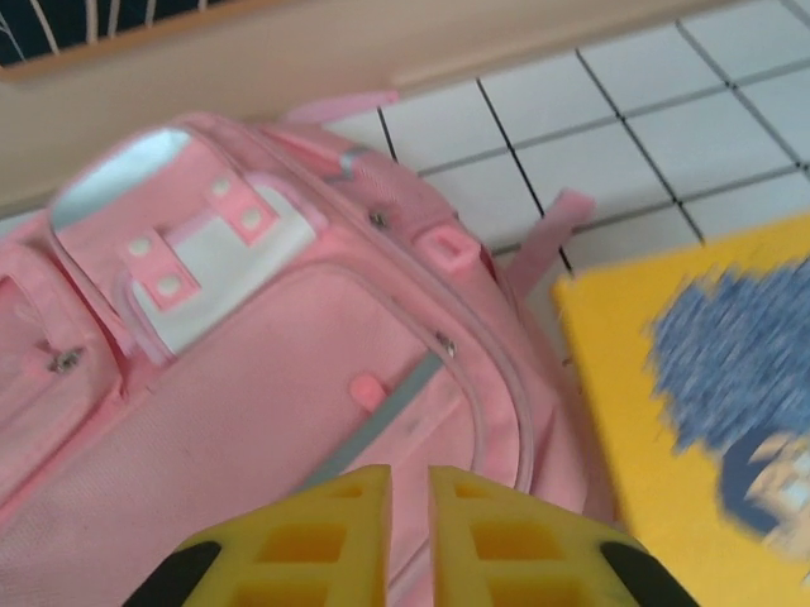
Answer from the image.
How far are the fingers' ends from the pink strap at x=572, y=209? Report lengths in m. Reply in plain English.
approx 0.349m
